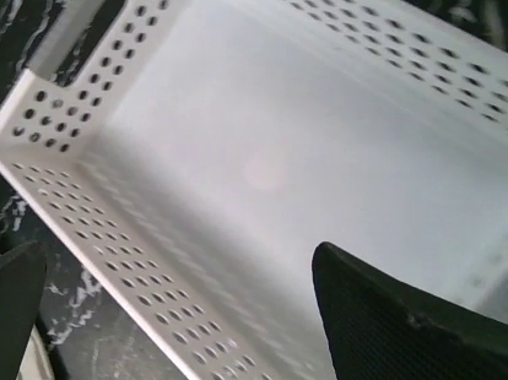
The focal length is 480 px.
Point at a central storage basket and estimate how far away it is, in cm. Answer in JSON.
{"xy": [150, 270], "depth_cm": 31.7}
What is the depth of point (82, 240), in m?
0.296
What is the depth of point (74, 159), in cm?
38.3
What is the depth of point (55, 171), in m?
0.358
